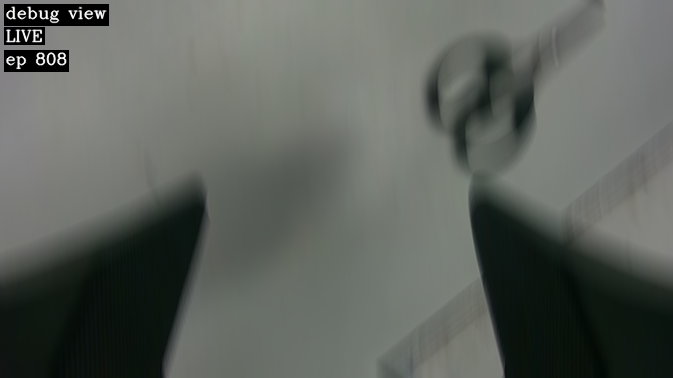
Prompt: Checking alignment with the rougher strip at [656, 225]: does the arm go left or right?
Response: right

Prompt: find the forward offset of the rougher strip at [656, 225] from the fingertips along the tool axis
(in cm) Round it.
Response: approximately 6 centimeters

